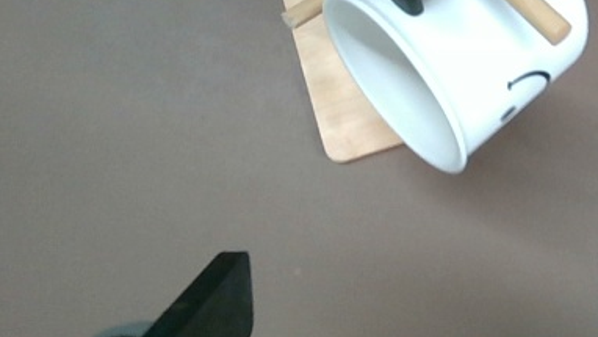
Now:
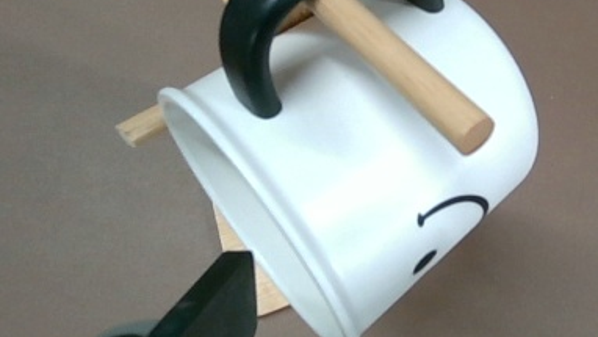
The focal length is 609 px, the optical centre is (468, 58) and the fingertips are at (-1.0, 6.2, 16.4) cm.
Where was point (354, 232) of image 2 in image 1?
[471, 92]
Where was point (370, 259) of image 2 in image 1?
[477, 107]
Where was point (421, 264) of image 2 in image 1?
[506, 114]
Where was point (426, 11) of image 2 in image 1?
out of view
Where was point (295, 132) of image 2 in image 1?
[434, 24]
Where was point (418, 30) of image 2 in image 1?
out of view
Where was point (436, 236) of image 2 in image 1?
[516, 97]
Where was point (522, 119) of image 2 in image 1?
[581, 21]
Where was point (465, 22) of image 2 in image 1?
out of view
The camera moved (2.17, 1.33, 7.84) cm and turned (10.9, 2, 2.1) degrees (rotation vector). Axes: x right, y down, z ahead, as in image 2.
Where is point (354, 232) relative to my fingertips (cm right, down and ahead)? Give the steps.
Match in image 1: (471, 92)
Lens distortion: small
With the camera's turn undone = (471, 92) rotated by (-10.9, -2, -2.1) degrees = (453, 211)
Shift in x = 453 - 354 = 99 px
Pixels from centre = 453 - 468 = -15 px
Depth = (focal length * move right - pixels from centre * move ahead) / shift = (609 * 2.17 - (-15) * 7.84) / 99 = (1321.53 - (-117.6)) / 99 = 1439.13 / 99 = 14.5 cm
Right of the camera = (x - centre x) * depth / focal length = (354 - 468) * 14.5 / 609 = -2.7 cm
Down from the camera = (y - centre y) * depth / focal length = (232 - 58) * 14.5 / 609 = 4.1 cm
From the fingertips = (right, down, depth) - fingertips = (-2.7, 4.1, 14.5) - (-1.0, 6.2, 16.4) = (-1.7, -2.1, -1.9) cm
Between the fingers? no
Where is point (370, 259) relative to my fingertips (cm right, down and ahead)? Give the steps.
Match in image 1: (477, 107)
Lens distortion: small
With the camera's turn undone = (477, 107) rotated by (-10.9, -2, -2.1) degrees = (460, 227)
Shift in x = 460 - 370 = 90 px
Pixels from centre = 460 - 468 = -8 px
Depth = (focal length * move right - pixels from centre * move ahead) / shift = (609 * 2.17 - (-8) * 7.84) / 90 = (1321.53 - (-62.72)) / 90 = 1384.25 / 90 = 15.4 cm
Right of the camera = (x - centre x) * depth / focal length = (370 - 468) * 15.4 / 609 = -2.5 cm
Down from the camera = (y - centre y) * depth / focal length = (259 - 58) * 15.4 / 609 = 5.1 cm
From the fingertips = (right, down, depth) - fingertips = (-2.5, 5.1, 15.4) - (-1.0, 6.2, 16.4) = (-1.5, -1.1, -1.0) cm
Between the fingers? maybe
